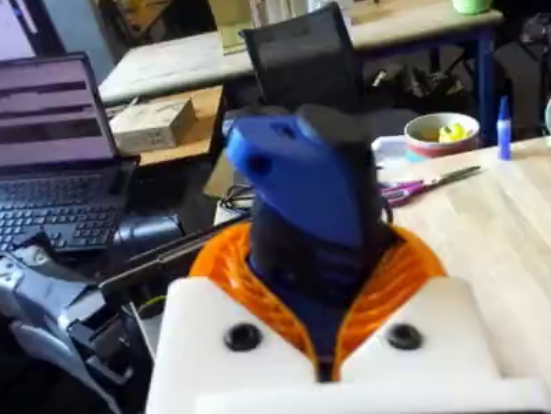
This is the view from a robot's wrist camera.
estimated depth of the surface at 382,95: 280.1 cm.
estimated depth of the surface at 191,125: 156.3 cm.
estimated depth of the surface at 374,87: 274.8 cm.
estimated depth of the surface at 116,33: 315.9 cm.
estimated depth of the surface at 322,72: 192.8 cm.
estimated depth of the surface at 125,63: 248.1 cm.
